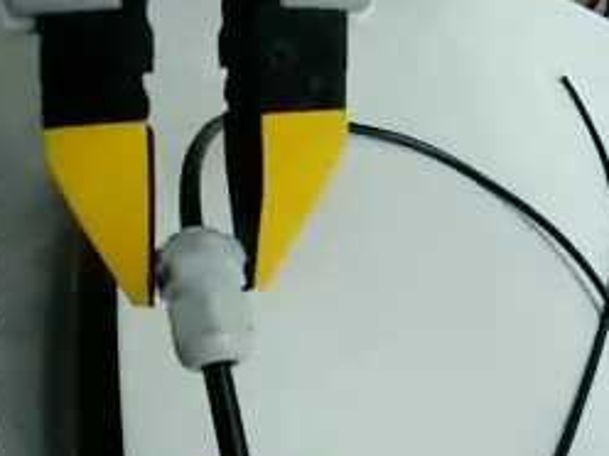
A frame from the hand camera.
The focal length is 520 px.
The gland is how far from the camera, in inches? Round it. Digits only.
Answer: 4
Exceeds 2 inches in width: the gland? True or false?
Answer: false
